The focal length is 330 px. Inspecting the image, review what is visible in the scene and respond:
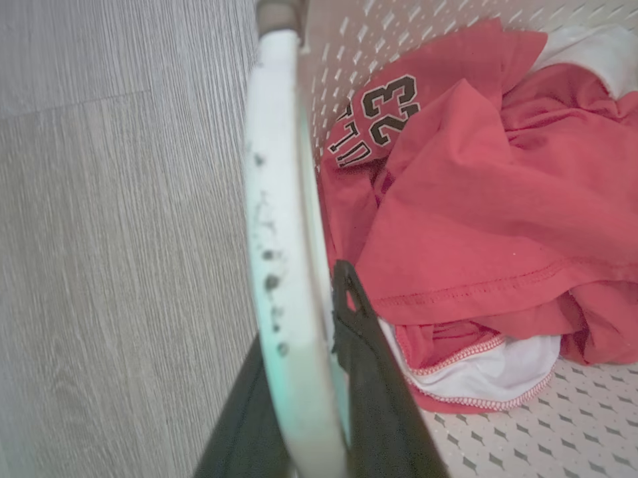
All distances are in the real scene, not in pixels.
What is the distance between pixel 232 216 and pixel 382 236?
16.4 centimetres

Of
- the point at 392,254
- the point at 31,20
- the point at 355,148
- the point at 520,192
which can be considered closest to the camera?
the point at 520,192

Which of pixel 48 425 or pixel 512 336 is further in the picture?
pixel 48 425

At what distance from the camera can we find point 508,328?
156 mm

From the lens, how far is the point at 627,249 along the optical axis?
0.439ft

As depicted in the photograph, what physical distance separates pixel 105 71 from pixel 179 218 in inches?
5.64

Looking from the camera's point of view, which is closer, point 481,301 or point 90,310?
point 481,301

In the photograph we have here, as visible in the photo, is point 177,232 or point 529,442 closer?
point 529,442

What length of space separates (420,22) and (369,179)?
0.079 metres

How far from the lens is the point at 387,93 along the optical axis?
0.528ft

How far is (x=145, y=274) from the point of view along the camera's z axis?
0.277 meters

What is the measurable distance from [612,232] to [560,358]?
10.0 centimetres

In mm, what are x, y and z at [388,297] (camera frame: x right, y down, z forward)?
(32, 27, 152)

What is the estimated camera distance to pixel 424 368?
0.163m

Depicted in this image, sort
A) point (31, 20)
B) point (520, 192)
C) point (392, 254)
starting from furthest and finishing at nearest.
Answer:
point (31, 20)
point (392, 254)
point (520, 192)

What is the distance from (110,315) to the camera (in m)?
0.277

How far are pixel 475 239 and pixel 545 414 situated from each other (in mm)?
107

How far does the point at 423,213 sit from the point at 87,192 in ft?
0.908

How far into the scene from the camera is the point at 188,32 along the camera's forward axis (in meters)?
0.275

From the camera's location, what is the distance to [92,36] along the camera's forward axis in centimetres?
27.3

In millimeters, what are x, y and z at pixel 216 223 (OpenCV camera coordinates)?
(-87, -14, 277)

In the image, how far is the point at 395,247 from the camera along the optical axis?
15.0cm

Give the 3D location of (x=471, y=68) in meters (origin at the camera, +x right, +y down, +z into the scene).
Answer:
(0.078, -0.087, 0.158)
